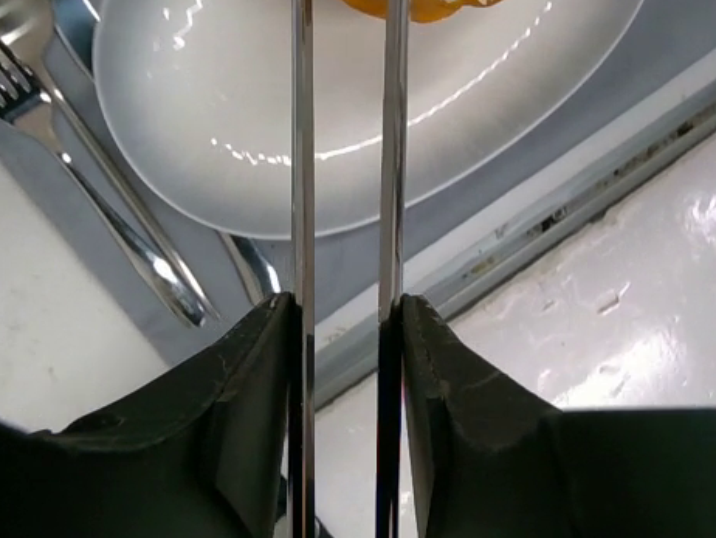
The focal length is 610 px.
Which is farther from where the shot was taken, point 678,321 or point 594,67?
point 678,321

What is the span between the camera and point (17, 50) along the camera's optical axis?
284 millimetres

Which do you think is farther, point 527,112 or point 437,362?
point 527,112

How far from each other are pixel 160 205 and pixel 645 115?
301 millimetres

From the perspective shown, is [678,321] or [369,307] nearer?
[369,307]

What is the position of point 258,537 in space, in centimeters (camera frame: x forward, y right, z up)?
(9.4, -1.5, -4.1)

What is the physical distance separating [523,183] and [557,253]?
0.053 meters

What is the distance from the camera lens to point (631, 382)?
1.390 ft

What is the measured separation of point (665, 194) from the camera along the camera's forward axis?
15.57 inches

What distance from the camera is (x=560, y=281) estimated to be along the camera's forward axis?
0.393 meters

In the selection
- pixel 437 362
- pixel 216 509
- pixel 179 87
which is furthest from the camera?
pixel 179 87

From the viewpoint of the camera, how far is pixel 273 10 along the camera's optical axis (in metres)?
0.309

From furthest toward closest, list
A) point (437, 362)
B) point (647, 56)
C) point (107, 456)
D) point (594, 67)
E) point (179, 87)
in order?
1. point (647, 56)
2. point (594, 67)
3. point (179, 87)
4. point (437, 362)
5. point (107, 456)

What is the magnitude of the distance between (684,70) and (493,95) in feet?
0.464

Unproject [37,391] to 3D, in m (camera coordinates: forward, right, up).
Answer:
(0.338, -0.176, -0.067)

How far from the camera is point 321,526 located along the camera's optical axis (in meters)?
0.400

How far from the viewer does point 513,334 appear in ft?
1.294

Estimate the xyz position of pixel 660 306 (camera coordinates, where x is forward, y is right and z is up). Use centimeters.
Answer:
(41.5, 20.9, -2.6)

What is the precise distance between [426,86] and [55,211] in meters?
0.209

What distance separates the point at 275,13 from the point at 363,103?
65mm

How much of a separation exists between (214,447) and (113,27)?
0.263 meters

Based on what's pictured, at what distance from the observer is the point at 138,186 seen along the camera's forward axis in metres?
0.317

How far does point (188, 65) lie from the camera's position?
30.2 centimetres
